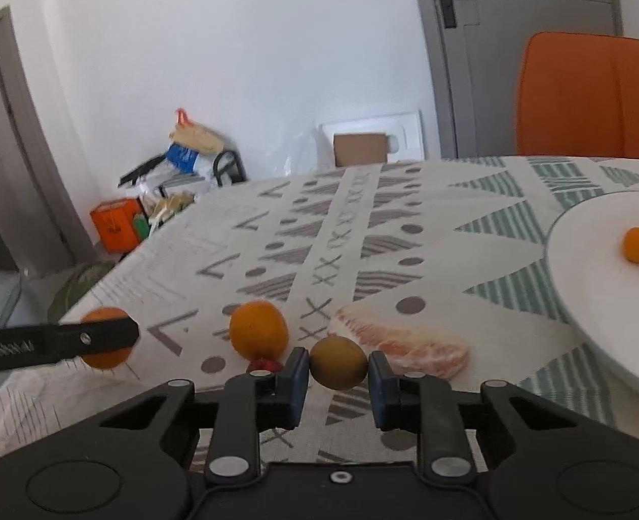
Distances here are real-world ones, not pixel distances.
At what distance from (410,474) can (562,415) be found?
0.039 meters

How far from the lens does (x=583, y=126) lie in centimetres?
50.9

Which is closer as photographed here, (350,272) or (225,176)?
(350,272)

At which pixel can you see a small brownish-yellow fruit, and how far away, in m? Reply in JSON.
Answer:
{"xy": [337, 362], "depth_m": 0.127}

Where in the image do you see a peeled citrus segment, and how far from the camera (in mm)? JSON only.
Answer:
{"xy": [401, 348], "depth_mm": 186}

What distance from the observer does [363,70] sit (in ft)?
4.793

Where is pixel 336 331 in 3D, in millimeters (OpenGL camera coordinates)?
(10, -42, -222)

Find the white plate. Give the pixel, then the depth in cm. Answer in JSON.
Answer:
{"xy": [583, 257], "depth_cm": 19.5}

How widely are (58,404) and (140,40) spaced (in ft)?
6.707

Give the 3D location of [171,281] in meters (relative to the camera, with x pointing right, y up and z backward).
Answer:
(-0.141, -0.020, -0.340)

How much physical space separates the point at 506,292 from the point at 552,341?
0.049 metres

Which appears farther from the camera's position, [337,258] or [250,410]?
[337,258]

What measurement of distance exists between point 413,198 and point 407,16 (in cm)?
132.1

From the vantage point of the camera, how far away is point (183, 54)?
162.0cm

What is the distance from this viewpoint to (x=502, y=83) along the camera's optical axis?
1.289 metres

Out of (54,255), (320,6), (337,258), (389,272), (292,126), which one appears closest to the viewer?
(389,272)

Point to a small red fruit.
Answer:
[264, 365]

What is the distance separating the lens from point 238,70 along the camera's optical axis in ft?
5.271

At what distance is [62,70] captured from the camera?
182.5 centimetres

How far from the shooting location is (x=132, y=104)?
6.078 ft

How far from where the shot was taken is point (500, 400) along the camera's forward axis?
3.01 inches
